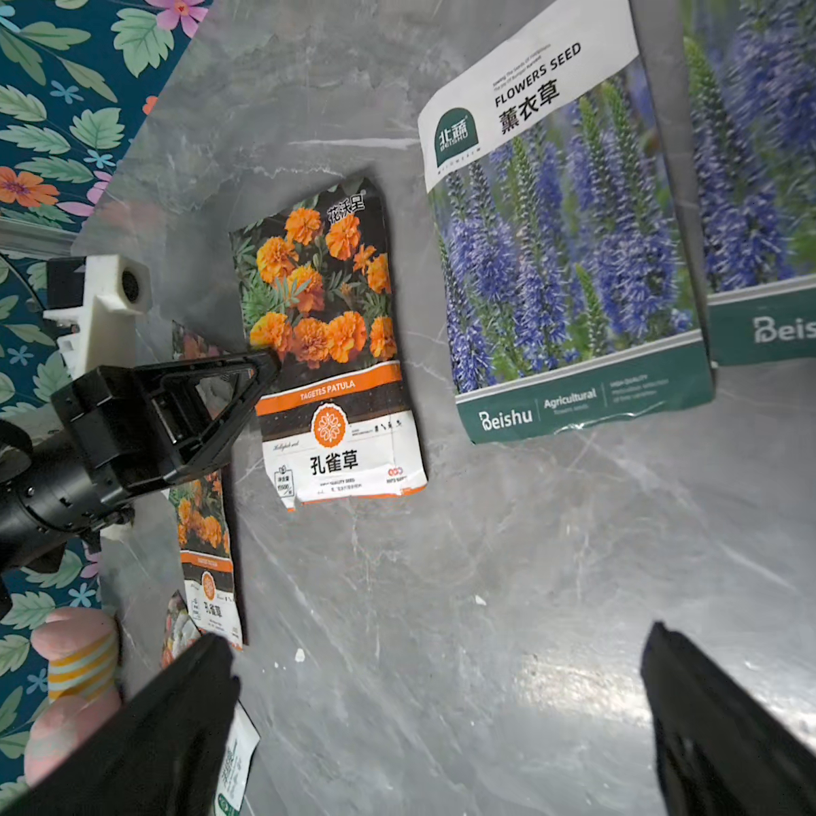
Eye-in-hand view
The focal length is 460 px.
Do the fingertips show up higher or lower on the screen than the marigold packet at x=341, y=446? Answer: In the photo, the fingertips appear lower than the marigold packet at x=341, y=446.
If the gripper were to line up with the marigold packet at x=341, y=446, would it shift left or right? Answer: I'd say left.
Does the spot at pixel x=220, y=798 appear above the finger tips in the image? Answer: No.
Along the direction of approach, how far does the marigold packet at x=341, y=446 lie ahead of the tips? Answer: 17.0 centimetres forward.
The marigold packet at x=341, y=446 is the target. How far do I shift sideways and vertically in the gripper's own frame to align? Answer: The gripper should go 5.2 centimetres left and 5.6 centimetres down.
